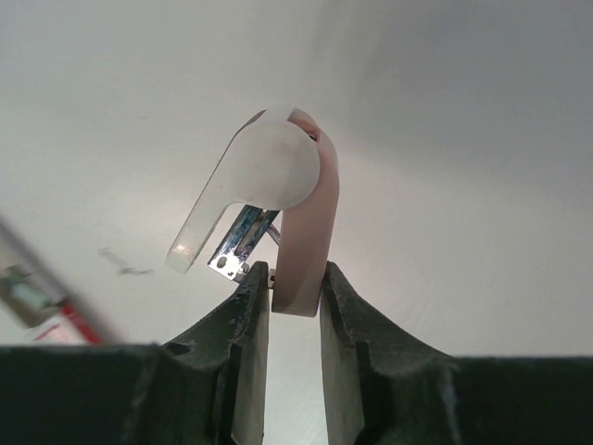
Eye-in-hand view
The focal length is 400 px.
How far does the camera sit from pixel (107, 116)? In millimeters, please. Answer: 213 mm
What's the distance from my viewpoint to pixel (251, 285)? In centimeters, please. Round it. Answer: 11 cm
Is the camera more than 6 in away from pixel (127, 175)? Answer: Yep
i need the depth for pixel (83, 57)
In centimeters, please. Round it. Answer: 20 cm
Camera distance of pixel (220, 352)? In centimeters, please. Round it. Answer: 7 cm
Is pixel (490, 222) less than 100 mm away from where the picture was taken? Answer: Nope
